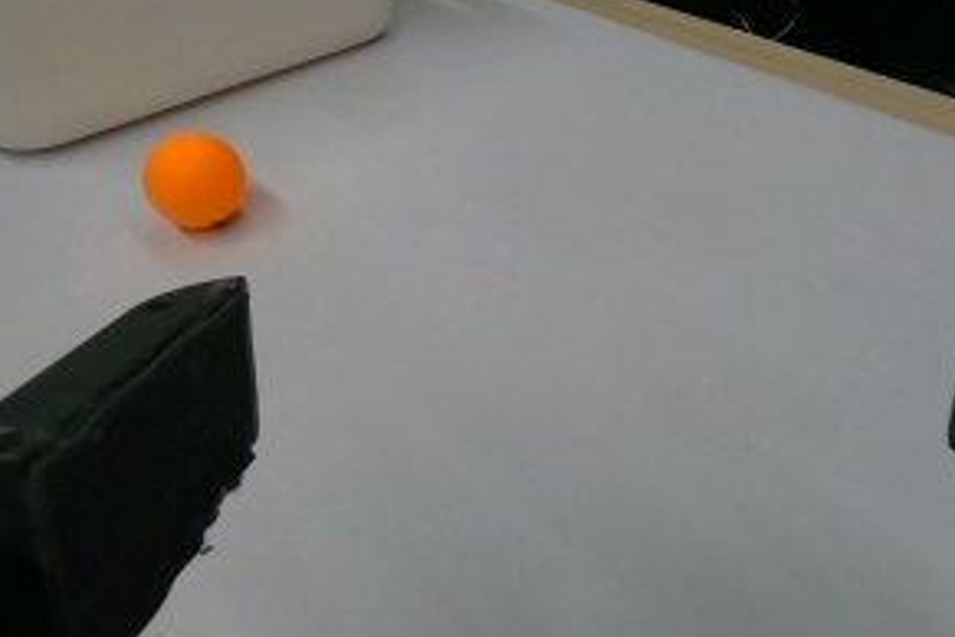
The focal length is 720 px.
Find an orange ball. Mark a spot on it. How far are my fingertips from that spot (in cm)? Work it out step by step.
Where the fingertips would meet: at (586, 287), depth ≈ 11.2 cm
Orange ball: at (195, 172), depth ≈ 28.4 cm
Ahead = object depth - fingertip depth = 28.4 - 11.2 = 17.2 cm
Right of the fingertips ≈ -14.2 cm
Down from the fingertips ≈ -3.6 cm
Distance = √(ahead² + right² + down²) = √(17.2² + (-14.2)² + (-3.6)²) = 22.6 cm
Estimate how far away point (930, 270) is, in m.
0.27
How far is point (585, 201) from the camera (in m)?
0.31
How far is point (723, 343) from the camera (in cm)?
24.6
